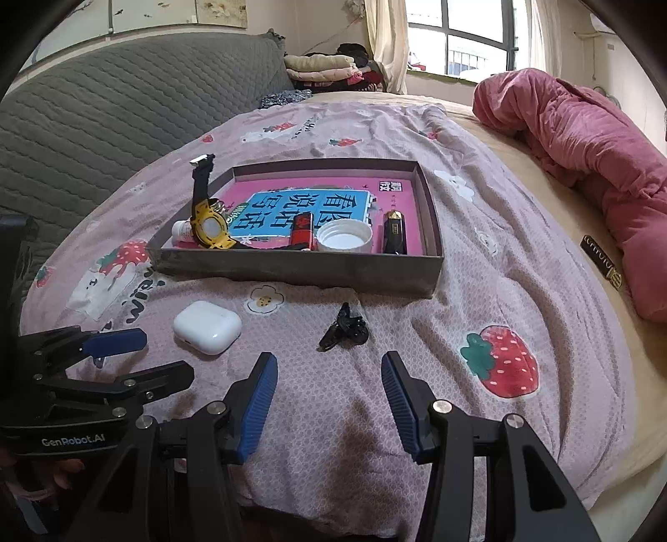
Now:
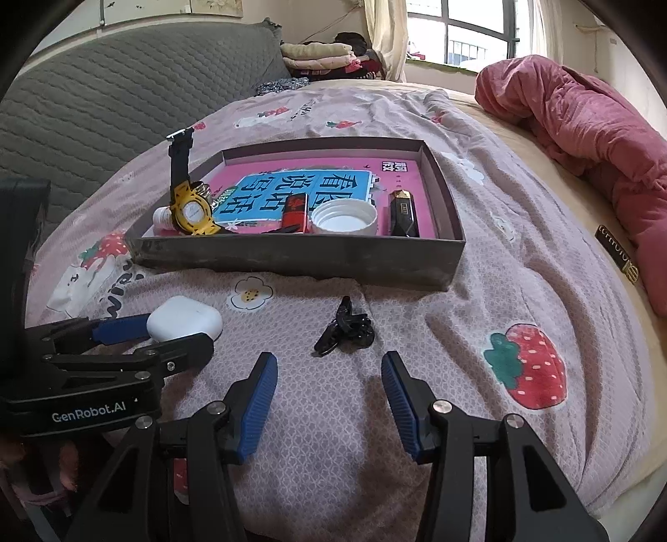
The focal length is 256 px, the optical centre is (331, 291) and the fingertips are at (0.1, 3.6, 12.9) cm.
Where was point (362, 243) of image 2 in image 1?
[359, 259]
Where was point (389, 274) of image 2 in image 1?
[382, 284]
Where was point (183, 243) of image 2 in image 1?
[202, 254]
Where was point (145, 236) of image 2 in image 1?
[165, 247]
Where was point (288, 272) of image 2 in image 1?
[297, 281]
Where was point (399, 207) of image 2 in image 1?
[390, 227]
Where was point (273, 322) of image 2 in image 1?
[285, 324]
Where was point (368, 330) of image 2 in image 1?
[363, 330]
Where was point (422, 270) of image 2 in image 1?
[409, 281]
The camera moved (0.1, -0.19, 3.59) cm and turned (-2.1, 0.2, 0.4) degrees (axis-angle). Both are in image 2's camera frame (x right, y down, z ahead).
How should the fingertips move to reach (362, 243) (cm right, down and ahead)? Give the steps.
Same point in image 1: (359, 259)
Lens distortion: small
With the camera's turn undone = (359, 259) rotated by (2.1, -0.2, -0.4) degrees = (358, 249)
Parallax in y = 249 - 243 = 6 px, too small to triangulate
Estimated depth ~ 15.1 cm
Right of the camera = (x - centre x) * depth / focal length = (362 - 331) * 15.1 / 256 = 1.8 cm
Down from the camera = (y - centre y) * depth / focal length = (243 - 291) * 15.1 / 256 = -2.8 cm
From the fingertips = (right, down, depth) - fingertips = (1.8, -2.8, 15.1) - (0.1, 3.6, 12.9) = (1.7, -6.4, 2.2) cm
Between the fingers? no
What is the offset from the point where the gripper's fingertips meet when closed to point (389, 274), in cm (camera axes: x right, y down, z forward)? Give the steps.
Same point in image 1: (382, 284)
Lens distortion: small
With the camera's turn undone = (382, 284) rotated by (2.1, -0.2, -0.4) degrees = (381, 274)
Parallax in x = 381 - 389 = -8 px, too small to triangulate
Estimated depth ~ 16.7 cm
Right of the camera = (x - centre x) * depth / focal length = (389 - 331) * 16.7 / 256 = 3.8 cm
Down from the camera = (y - centre y) * depth / focal length = (274 - 291) * 16.7 / 256 = -1.1 cm
From the fingertips = (right, down, depth) - fingertips = (3.8, -1.1, 16.7) - (0.1, 3.6, 12.9) = (3.7, -4.7, 3.8) cm
Between the fingers? no
